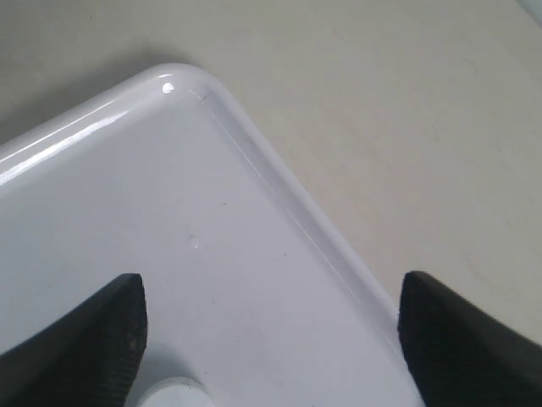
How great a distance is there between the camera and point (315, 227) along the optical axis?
0.24 m

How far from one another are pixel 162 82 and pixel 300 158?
0.09 metres

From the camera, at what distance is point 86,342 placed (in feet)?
0.28

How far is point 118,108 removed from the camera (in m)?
0.23

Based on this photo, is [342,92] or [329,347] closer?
[329,347]

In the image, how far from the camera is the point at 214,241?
220 mm

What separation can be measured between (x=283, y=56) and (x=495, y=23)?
0.583 feet

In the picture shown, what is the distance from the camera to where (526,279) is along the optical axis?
0.26m

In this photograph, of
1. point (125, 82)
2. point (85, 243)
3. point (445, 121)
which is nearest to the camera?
point (85, 243)

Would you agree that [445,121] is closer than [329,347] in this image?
No

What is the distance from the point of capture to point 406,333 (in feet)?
0.38

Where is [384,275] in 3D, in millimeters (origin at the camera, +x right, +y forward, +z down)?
(66, 241, 52)

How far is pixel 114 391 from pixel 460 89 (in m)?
0.28

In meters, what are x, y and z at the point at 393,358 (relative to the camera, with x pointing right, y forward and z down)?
(0.066, 0.226, 0.093)

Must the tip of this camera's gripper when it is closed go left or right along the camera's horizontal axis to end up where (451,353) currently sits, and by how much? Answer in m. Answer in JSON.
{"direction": "right", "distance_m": 0.038}

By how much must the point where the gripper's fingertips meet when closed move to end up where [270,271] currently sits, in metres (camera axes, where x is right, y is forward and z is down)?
(-0.001, 0.103, 0.012)

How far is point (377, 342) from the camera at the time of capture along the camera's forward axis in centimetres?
22.7

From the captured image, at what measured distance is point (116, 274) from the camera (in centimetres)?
20.4

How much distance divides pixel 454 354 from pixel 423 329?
0.57 inches

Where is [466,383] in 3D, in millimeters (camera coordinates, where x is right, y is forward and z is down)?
(40, 85, 40)

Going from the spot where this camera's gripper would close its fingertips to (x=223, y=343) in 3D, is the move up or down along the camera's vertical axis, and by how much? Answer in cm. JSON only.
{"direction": "down", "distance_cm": 4.4}

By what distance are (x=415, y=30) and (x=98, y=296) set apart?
0.917ft

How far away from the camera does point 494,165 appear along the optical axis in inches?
11.12

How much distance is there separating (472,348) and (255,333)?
14.5 cm

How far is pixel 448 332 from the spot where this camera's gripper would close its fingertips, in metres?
0.05

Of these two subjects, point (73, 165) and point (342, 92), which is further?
point (342, 92)

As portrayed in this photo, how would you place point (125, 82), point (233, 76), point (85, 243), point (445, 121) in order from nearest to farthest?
point (85, 243) < point (125, 82) < point (233, 76) < point (445, 121)
